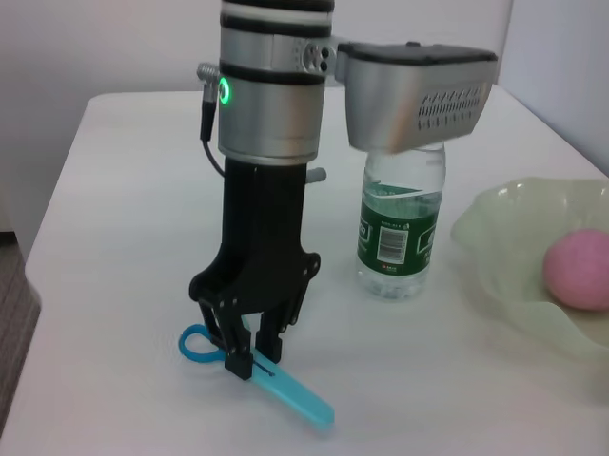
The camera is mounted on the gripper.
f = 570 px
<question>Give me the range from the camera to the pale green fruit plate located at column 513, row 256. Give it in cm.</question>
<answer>Roughly 49.9 cm.</answer>
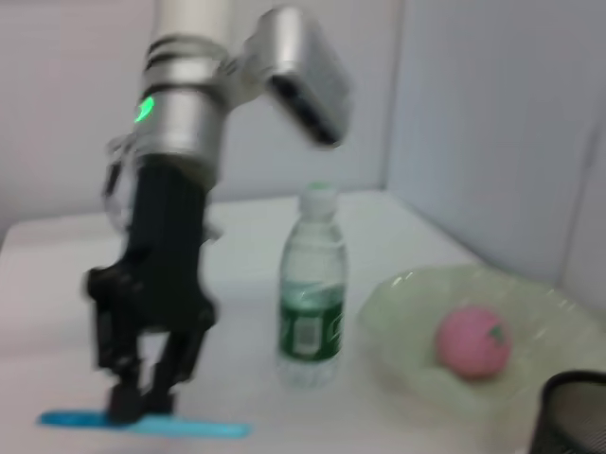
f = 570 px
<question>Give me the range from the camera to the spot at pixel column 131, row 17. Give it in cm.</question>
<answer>Roughly 80.7 cm.</answer>
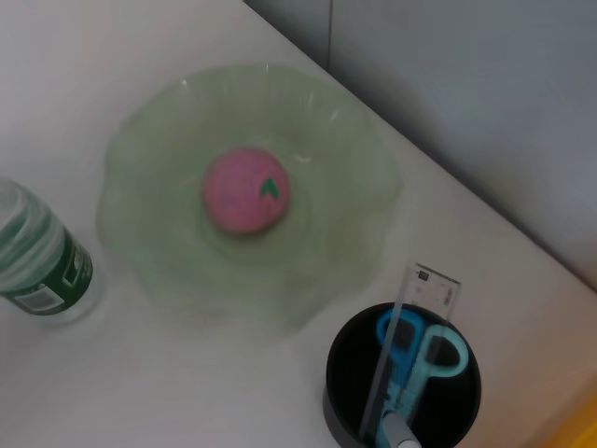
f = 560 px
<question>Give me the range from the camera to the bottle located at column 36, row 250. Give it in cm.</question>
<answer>Roughly 33.6 cm.</answer>
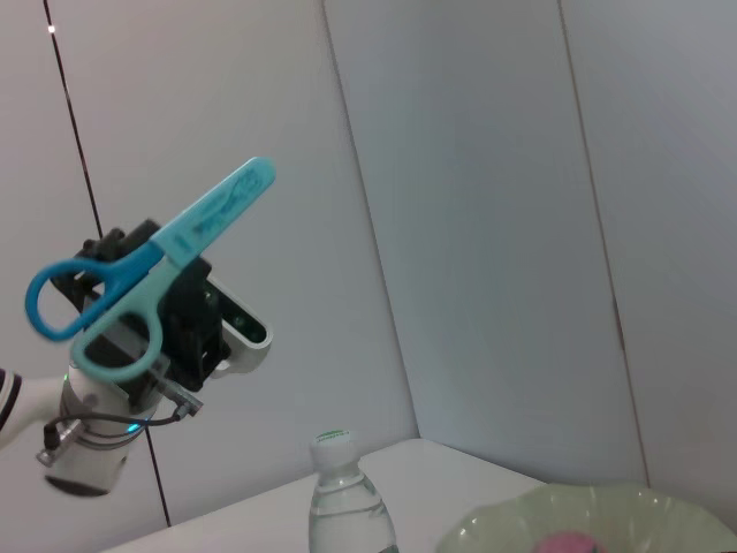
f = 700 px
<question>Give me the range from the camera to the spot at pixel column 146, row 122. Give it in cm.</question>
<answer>Roughly 89.7 cm.</answer>
